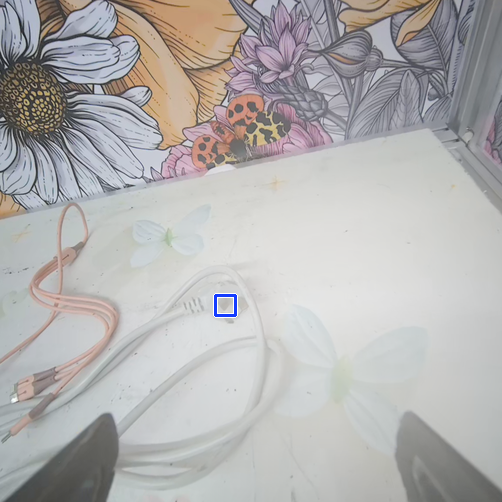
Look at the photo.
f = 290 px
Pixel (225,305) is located 157 mm from the end effector's fingertips.
